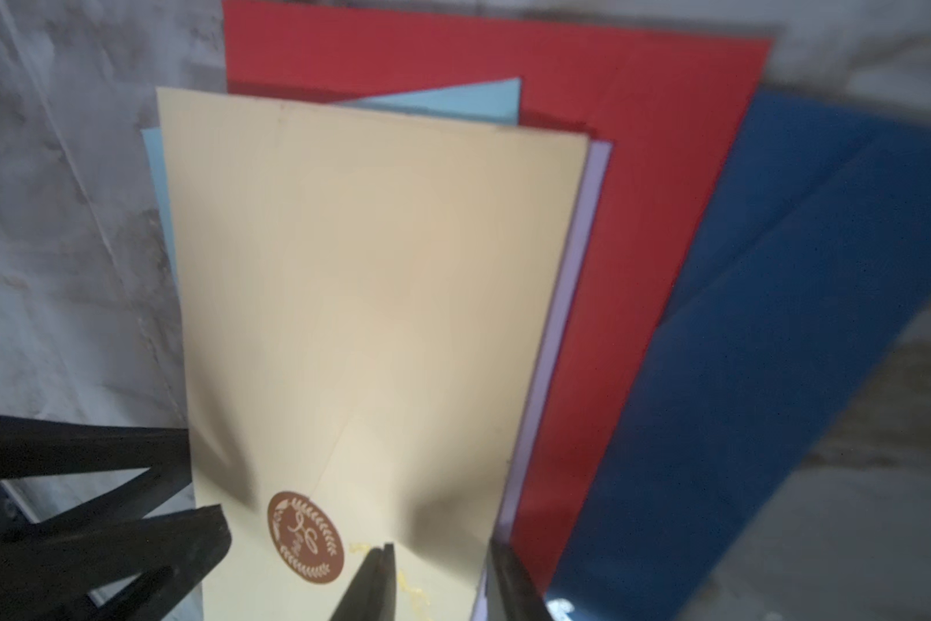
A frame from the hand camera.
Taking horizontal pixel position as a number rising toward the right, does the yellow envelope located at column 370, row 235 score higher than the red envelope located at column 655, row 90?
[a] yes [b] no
[b] no
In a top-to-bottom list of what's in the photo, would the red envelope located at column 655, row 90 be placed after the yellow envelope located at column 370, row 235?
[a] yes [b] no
[b] no
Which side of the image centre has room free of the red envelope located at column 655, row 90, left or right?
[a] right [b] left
[b] left
